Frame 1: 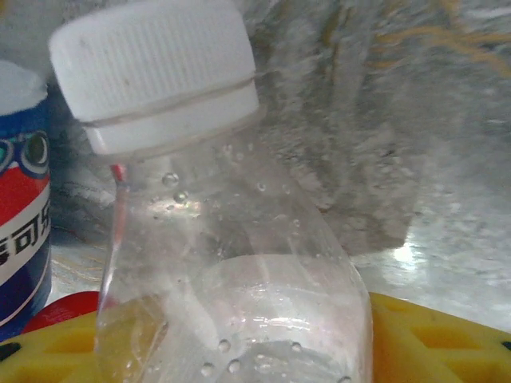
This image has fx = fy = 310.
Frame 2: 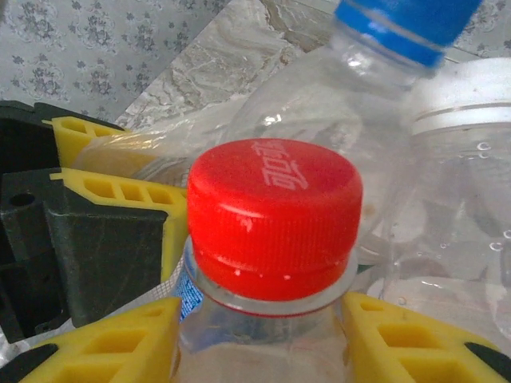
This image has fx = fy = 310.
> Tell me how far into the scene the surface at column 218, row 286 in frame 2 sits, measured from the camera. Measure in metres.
0.074
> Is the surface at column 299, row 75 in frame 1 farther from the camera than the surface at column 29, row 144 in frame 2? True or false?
false
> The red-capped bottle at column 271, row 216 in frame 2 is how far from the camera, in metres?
0.063
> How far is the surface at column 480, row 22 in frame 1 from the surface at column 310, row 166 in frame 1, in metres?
0.053
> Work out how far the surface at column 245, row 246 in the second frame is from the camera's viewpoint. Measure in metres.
0.066
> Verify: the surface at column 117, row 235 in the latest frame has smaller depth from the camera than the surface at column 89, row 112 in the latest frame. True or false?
true
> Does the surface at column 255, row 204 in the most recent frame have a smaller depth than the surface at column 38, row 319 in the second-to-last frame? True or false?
true
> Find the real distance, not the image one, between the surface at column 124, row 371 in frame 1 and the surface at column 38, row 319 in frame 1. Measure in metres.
0.052
